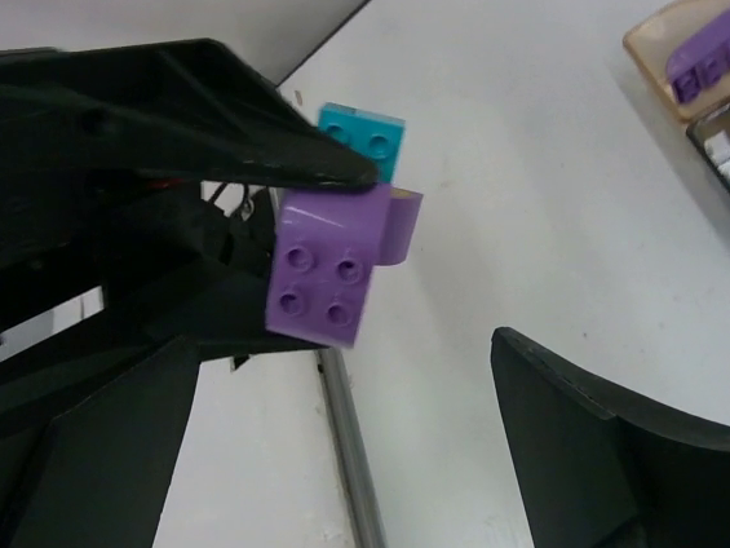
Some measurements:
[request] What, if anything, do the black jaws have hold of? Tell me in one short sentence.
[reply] A purple toy brick with round studs is held between the black jaws.
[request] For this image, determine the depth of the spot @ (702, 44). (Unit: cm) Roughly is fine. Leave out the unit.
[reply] 33
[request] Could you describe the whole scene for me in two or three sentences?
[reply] Black gripper parts reach in over a pale, slightly marked surface, with studded toy bricks in purple and teal near the middle of the view. At the upper right, part of a tan container holds another purple piece, next to a dark-edged one. A grey metallic bar runs down toward the bottom of the picture.
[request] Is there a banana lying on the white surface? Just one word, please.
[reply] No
